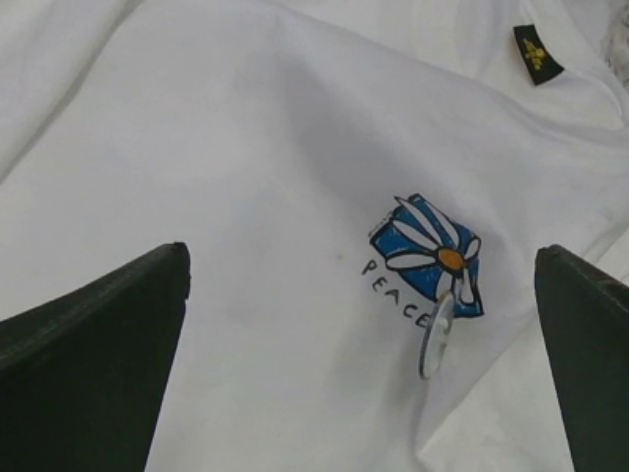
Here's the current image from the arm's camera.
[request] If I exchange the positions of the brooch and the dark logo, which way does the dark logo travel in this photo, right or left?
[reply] left
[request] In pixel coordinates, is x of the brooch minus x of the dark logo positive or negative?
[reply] negative
